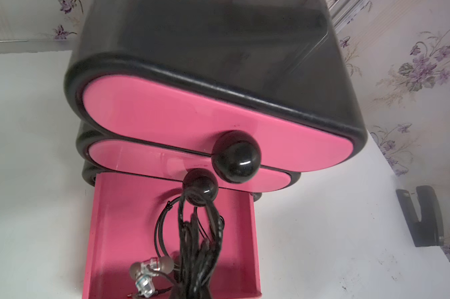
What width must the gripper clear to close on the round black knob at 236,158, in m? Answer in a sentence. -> Side to side, the width of the round black knob at 236,158 is about 0.029 metres.
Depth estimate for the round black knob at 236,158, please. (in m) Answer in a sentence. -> The distance between the lens and the round black knob at 236,158 is 0.128 metres.
